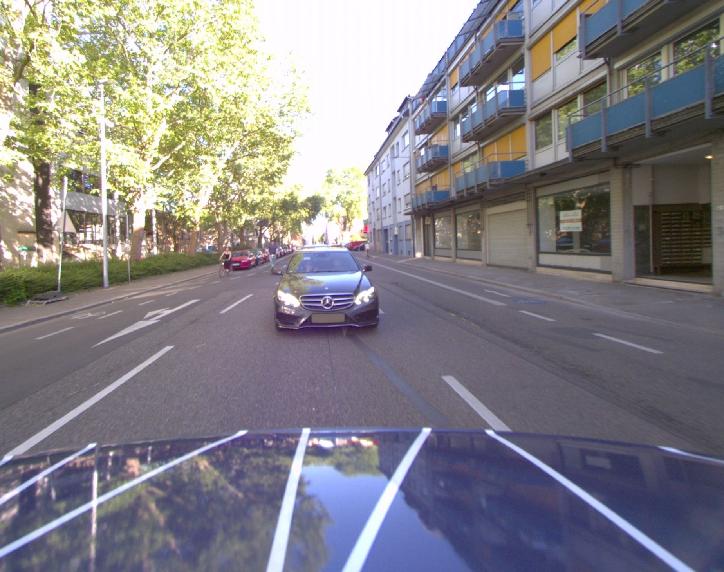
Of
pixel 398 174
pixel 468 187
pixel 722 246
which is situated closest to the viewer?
pixel 722 246

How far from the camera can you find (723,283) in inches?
345

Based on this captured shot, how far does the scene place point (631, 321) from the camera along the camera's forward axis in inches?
316

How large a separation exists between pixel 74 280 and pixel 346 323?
40.6 feet

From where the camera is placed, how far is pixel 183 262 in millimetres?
23049

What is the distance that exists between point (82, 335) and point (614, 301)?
12.2 m

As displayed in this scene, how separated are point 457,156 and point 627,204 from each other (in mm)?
12132

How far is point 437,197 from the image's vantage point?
74.4 ft

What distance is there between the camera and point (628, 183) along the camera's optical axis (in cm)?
1081

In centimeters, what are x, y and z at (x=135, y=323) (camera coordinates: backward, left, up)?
(-787, 540, -92)

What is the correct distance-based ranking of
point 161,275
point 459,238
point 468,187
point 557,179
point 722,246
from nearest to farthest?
point 722,246, point 557,179, point 468,187, point 161,275, point 459,238

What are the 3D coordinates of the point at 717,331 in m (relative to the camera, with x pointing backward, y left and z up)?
(-7.10, -5.82, -0.69)

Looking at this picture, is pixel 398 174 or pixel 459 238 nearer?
pixel 459 238

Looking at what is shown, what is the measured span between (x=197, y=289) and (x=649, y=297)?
1439 cm

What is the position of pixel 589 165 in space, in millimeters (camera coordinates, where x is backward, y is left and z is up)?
(-11138, -6418, 3534)

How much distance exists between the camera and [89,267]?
14253 millimetres

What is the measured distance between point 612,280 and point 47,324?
612 inches

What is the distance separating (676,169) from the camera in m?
11.2

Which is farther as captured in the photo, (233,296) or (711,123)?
(233,296)

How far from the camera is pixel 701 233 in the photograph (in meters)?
11.1

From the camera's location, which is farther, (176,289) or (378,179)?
(378,179)

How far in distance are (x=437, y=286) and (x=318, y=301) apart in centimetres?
885

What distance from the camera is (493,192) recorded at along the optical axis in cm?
1686
